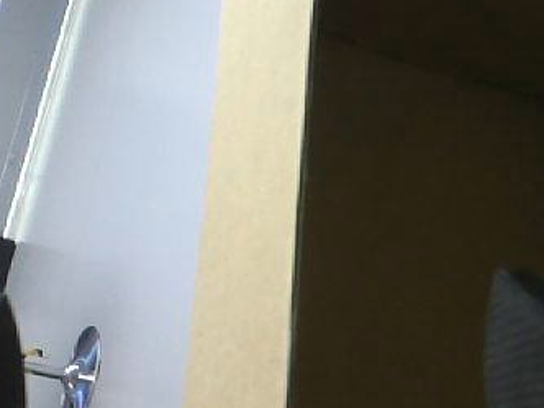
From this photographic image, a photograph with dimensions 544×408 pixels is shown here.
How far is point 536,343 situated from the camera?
0.340 ft

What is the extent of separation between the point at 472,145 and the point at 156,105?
8.348ft

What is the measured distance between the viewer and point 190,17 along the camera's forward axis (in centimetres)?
273.7

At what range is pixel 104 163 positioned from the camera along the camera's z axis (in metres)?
3.21

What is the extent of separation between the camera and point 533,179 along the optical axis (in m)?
0.38

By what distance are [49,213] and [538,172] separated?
11.491ft

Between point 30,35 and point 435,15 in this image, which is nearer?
point 435,15

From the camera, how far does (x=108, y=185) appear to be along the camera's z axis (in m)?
3.06

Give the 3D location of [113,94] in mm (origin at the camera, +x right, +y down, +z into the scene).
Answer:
(-664, -460, 3351)

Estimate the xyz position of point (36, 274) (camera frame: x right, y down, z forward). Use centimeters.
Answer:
(-102.8, 30.7, 355.7)

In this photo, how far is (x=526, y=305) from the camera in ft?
0.35

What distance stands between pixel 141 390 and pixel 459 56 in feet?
6.71

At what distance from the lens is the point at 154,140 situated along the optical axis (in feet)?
9.10

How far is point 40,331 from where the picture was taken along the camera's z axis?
10.676 ft

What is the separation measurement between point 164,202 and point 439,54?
2.20 m

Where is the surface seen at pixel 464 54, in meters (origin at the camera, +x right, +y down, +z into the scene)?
(0.087, -0.067, 0.364)

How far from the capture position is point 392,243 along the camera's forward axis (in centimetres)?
34.6

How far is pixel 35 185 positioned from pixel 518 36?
394.0cm
